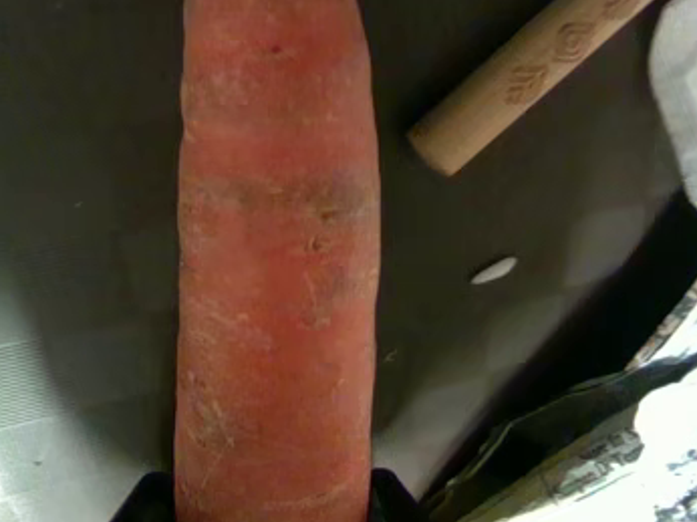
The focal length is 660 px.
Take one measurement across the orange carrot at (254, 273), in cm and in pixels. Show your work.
True size: about 2.3 cm
Edges: (180, 272), (378, 275)
Size in pixels = sqrt((378 - 180)^2 + (275 - 272)^2) = 198 px
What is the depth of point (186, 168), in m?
0.075
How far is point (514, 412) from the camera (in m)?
0.112
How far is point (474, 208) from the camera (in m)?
0.091
